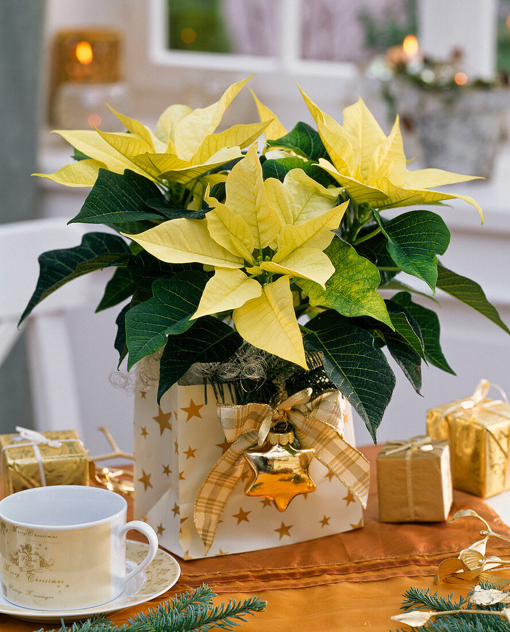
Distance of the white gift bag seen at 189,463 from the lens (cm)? About 92.5 centimeters.
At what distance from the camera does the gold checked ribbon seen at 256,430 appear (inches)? About 35.9 inches.
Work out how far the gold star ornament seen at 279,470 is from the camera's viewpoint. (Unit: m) About 0.911 meters.
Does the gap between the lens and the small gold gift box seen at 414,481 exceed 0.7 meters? Yes.
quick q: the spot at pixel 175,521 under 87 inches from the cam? Yes.
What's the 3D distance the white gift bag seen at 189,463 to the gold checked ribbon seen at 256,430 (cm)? About 6.2 centimeters.
